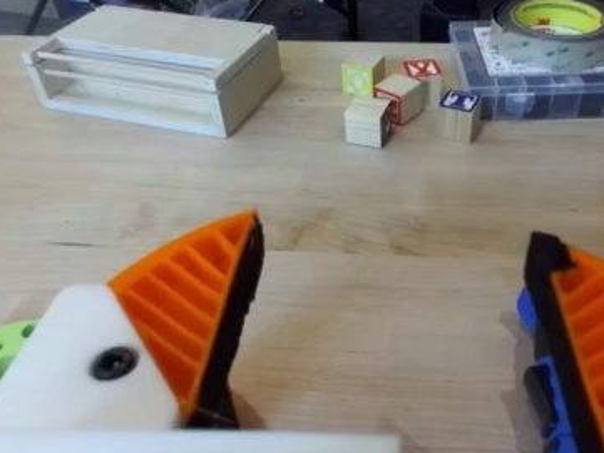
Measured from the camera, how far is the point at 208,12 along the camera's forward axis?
2804 mm

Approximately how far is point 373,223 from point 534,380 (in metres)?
0.168

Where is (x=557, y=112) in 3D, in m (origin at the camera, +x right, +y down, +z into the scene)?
(0.217, -0.097, 0.492)

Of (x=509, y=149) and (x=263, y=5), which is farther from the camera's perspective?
(x=263, y=5)

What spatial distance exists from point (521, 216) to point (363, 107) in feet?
0.498

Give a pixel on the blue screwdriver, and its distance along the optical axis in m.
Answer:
(541, 408), 0.280 m

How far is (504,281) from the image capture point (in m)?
0.371

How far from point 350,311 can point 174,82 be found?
27.2 cm

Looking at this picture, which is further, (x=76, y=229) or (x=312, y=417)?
(x=76, y=229)

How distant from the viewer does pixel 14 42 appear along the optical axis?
2.272ft

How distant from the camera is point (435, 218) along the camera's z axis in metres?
0.421

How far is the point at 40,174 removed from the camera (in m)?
0.505

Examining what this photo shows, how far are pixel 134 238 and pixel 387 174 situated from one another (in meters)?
0.185

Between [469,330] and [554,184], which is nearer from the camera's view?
[469,330]

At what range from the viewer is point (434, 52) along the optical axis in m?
0.605

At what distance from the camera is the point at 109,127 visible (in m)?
0.548

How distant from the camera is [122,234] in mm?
441

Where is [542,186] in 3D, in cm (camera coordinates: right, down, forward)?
(17.8, -2.9, 43.4)
